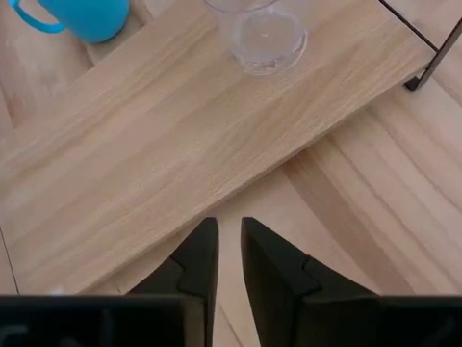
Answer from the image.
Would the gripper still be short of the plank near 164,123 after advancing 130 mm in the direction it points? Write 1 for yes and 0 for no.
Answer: 1
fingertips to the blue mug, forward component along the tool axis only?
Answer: The forward offset of the blue mug from the gripper's fingertips along the tool axis is 289 mm.
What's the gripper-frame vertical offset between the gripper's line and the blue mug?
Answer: According to the wrist camera, the blue mug sits relative to the claw's center line at 98 mm up.
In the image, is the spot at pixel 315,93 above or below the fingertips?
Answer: The spot at pixel 315,93 appears above the fingertips in the image.
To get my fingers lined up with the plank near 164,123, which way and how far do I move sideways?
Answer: The left/right displacement of the plank near 164,123 relative to the tool tip is 49 mm left.
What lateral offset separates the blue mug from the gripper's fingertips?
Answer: Centering the tool tip on the blue mug calls for a sideways translation of 135 mm left.
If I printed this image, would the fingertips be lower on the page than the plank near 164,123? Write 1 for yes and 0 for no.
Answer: 1.
